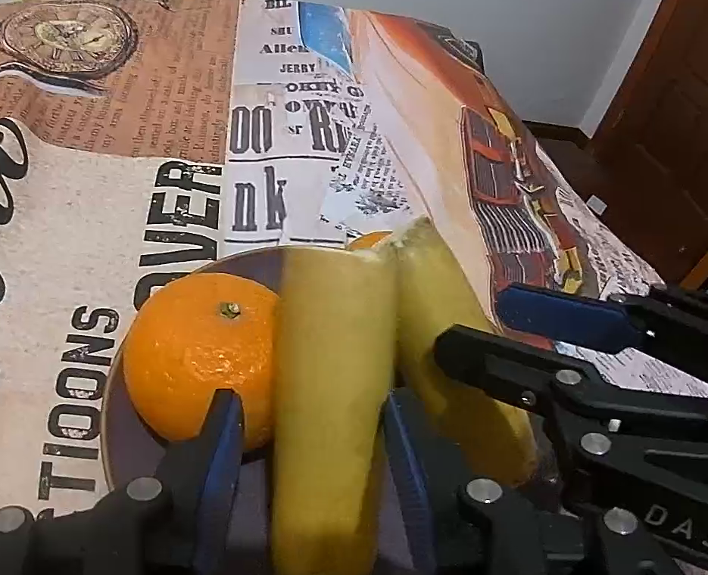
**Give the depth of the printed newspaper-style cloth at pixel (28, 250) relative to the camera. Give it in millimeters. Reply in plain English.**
The camera is 199 mm from the printed newspaper-style cloth at pixel (28, 250).

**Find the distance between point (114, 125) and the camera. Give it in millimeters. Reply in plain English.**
Maybe 276 mm.

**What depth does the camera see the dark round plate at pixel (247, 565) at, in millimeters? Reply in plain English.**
I'd say 132 mm.

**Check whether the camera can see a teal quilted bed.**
no

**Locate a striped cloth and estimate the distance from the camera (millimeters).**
This photo doesn't show any striped cloth.

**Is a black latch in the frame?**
no

